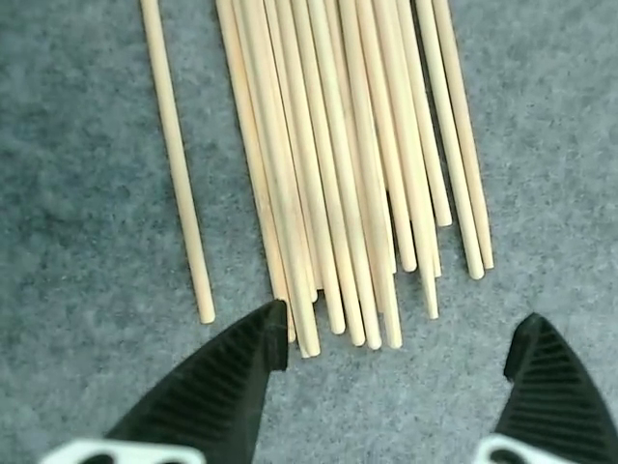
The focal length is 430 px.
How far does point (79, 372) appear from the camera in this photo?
0.175 m

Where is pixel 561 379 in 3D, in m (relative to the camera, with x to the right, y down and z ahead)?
(0.050, 0.030, 0.091)

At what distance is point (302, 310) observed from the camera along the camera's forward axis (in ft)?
0.601

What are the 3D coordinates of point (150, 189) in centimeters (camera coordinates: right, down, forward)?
(-6.9, -1.7, 17.7)

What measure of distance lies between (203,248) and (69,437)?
0.092 m

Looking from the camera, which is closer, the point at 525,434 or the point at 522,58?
the point at 525,434

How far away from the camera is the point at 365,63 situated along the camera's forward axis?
0.182m

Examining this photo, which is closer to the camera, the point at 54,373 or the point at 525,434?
the point at 525,434

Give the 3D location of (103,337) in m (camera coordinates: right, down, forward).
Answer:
(-0.087, 0.042, 0.176)

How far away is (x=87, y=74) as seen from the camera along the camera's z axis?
17.4 centimetres

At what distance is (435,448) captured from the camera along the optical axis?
190 millimetres

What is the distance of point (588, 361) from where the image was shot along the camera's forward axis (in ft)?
0.648

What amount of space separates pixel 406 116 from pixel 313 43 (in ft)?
0.160

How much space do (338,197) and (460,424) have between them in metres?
0.113

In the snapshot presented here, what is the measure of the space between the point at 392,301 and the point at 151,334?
100 mm

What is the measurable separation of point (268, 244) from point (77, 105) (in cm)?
9.3

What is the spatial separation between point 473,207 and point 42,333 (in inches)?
7.26

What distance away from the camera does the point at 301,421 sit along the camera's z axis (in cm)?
18.4

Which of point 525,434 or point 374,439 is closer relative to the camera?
point 525,434

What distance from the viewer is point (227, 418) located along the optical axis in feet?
0.286

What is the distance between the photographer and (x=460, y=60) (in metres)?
0.189
